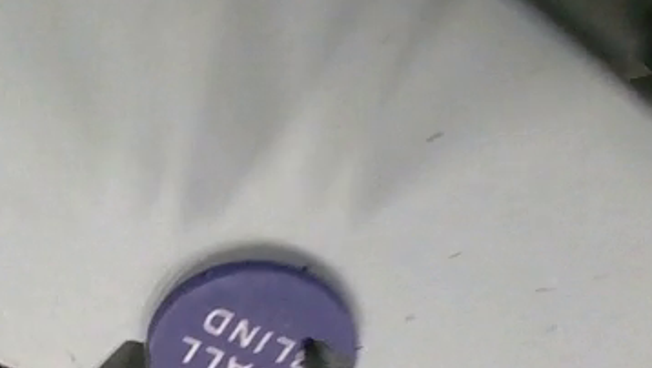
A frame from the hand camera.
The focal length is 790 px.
Compute the depth of the point at (558,126) in camera coordinates. Give it in centimeters. Just the number.
=> 16.4
Compute the depth of the point at (334,75) in camera coordinates. Give it in centimeters. Just the number.
=> 15.3
If I'm looking through this camera, how far away is the point at (306,314)? Give it in centimeters. Just the number.
=> 17.2
In terms of distance to the camera, which is greater: the point at (419,343) or the point at (427,82)?
=> point at (419,343)
For this image, determine the depth of the point at (372,305). Give it in centimeters. Just the number.
=> 17.6
Does the point at (625,184) fall at a range of less than 29 cm from the camera? True or false?
=> True.
How far apart, point to point, are the point at (625,184) and the point at (334,75)? Give it in centimeters. Just the number.
=> 6.7
